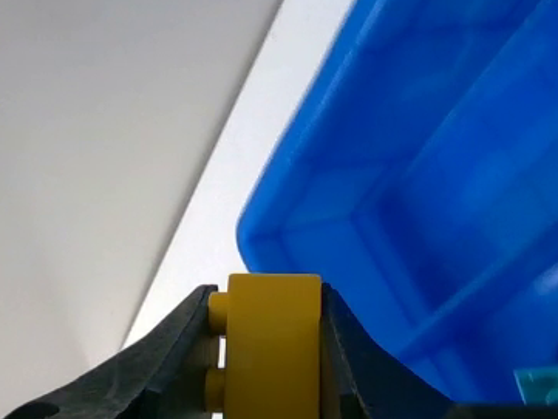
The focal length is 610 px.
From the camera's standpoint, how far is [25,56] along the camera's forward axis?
0.34 metres

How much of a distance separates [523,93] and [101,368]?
209 millimetres

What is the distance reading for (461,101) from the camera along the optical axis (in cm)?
27.0

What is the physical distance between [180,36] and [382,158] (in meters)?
0.17

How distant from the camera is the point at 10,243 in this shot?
49.2 cm

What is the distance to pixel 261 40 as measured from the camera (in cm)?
41.0

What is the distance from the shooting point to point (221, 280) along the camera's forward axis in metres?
0.52

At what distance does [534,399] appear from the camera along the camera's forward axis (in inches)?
9.23

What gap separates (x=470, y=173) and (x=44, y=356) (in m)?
0.63

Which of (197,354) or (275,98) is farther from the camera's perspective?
(275,98)

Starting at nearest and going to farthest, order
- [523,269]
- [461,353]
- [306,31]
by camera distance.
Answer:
[523,269] → [461,353] → [306,31]

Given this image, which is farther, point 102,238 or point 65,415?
point 102,238

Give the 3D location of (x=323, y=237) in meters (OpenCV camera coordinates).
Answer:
(0.023, 0.014, 0.311)

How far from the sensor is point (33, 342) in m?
0.69

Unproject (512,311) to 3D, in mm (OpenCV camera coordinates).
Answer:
(102, 45, 262)

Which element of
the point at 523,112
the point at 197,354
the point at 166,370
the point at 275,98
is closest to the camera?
the point at 166,370

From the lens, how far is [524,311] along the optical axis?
25.7cm

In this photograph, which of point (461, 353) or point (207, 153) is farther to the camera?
point (207, 153)

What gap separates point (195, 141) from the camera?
0.48 m

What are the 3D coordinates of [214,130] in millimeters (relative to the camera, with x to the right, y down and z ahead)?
(-51, -62, 479)

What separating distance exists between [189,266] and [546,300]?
381 millimetres

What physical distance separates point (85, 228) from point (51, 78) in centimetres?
19.1

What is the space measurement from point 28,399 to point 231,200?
559 millimetres
